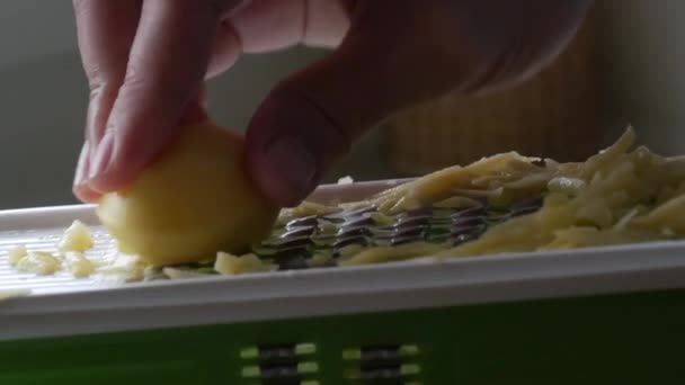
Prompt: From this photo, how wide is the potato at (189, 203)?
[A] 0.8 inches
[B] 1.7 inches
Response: B

